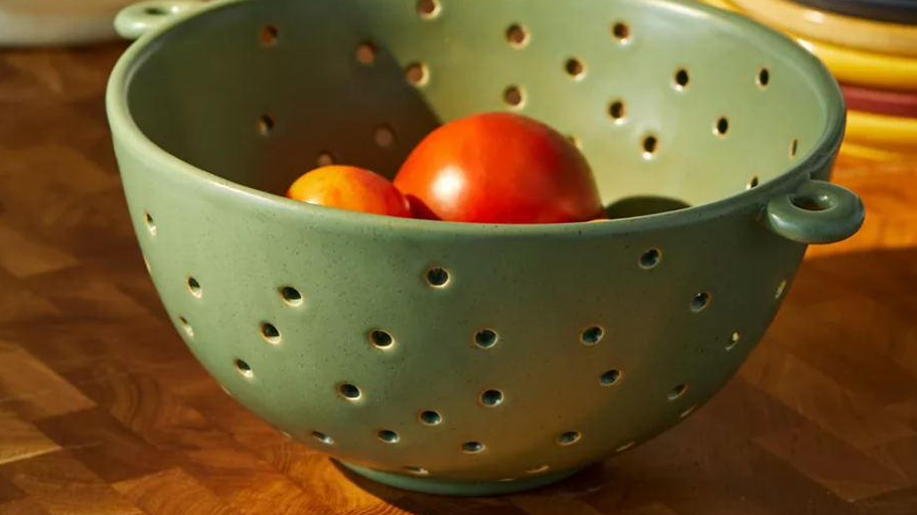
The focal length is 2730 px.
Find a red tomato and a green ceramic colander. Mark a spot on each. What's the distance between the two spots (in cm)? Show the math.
Red tomato: pixel (498, 173), depth ≈ 101.3 cm
Green ceramic colander: pixel (446, 290), depth ≈ 92.9 cm
Difference across the image ≈ 4.4 cm
Depth difference = 101.3 − 92.9 = 8.4 cm
Distance = √(difference across the image² + depth difference²) = √(4.4² + 8.4²) = 9.5 cm
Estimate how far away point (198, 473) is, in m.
1.034
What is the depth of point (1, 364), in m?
1.090
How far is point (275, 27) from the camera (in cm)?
108.5
